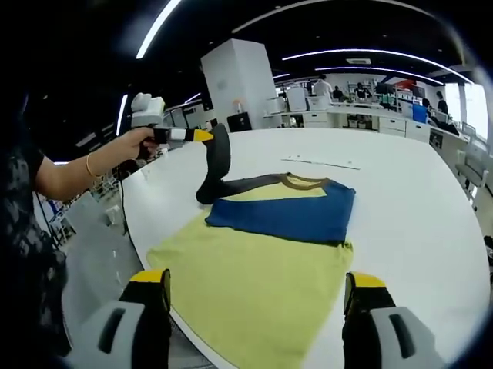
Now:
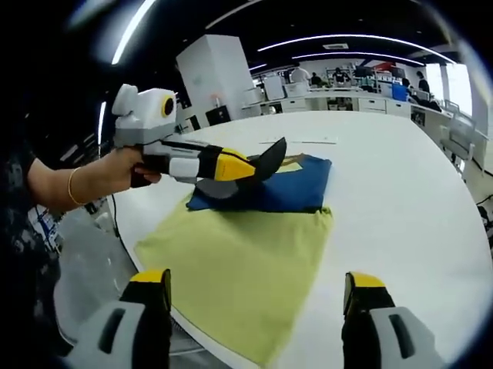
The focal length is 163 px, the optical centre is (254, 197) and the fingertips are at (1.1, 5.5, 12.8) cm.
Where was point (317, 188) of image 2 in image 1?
[341, 219]
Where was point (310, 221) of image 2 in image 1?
[331, 254]
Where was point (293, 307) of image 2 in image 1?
[307, 338]
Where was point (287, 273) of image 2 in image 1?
[304, 304]
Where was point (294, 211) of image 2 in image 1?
[316, 241]
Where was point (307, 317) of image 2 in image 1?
[320, 348]
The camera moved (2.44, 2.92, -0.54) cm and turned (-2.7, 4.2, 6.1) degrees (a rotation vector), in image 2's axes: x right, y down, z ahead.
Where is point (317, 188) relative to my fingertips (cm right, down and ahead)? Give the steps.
Match in image 1: (341, 219)
Lens distortion: too large to triangulate
Depth ~ 28.9 cm
Right of the camera ~ 11.8 cm
Down from the camera ~ -1.6 cm
Offset = (right, down, depth) - fingertips = (11.8, -1.6, 28.9) - (1.1, 5.5, 12.8) = (10.7, -7.1, 16.1) cm
Between the fingers? no
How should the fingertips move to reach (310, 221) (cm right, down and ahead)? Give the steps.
Match in image 1: (331, 254)
Lens distortion: too large to triangulate
Depth ~ 24.7 cm
Right of the camera ~ 8.9 cm
Down from the camera ~ 3.9 cm
Offset = (right, down, depth) - fingertips = (8.9, 3.9, 24.7) - (1.1, 5.5, 12.8) = (7.8, -1.6, 11.9) cm
Between the fingers? no
